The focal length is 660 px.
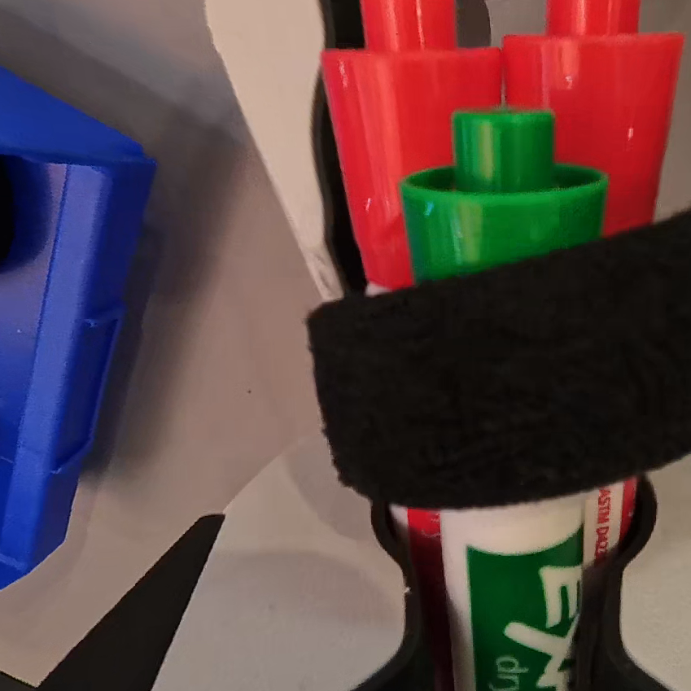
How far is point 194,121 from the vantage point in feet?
0.964

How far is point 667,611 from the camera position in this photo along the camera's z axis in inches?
2.60

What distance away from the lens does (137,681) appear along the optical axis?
0.073 meters

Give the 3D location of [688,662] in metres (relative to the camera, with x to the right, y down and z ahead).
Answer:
(0.036, 0.034, 0.060)

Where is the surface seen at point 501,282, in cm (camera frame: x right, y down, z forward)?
(1.3, -0.5, 5.1)

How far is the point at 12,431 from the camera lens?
0.378m

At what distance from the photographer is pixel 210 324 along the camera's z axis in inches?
12.77

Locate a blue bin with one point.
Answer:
[14, 387]

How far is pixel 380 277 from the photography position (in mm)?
76

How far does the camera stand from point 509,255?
0.054 m

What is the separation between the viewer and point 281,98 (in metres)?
0.098
